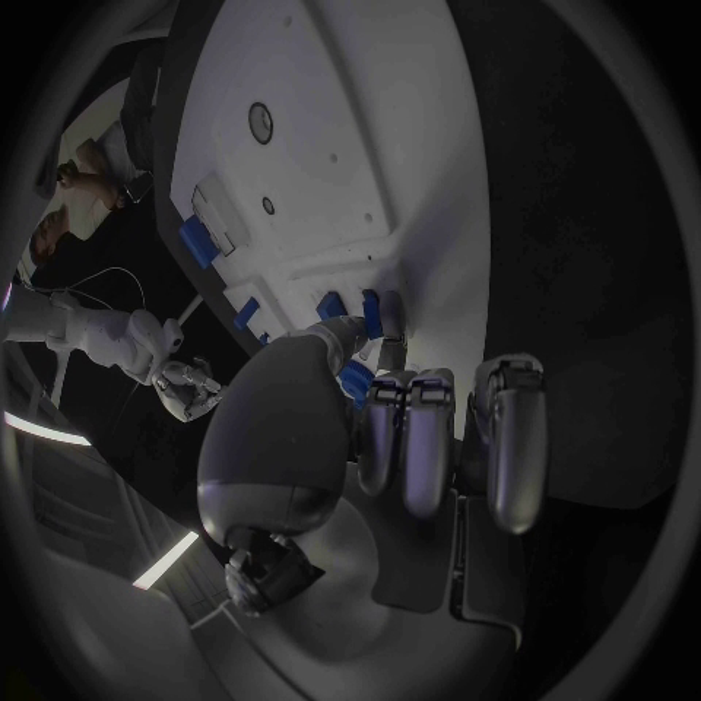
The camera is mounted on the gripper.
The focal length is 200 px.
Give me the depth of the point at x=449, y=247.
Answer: 83 mm.
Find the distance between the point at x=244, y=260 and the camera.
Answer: 201 mm.
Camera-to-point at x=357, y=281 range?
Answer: 119 mm.
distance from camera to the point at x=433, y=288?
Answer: 103 mm.
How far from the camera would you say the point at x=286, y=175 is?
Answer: 92 mm.
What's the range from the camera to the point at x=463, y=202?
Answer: 66 mm.
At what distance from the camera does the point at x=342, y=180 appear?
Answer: 80 mm.
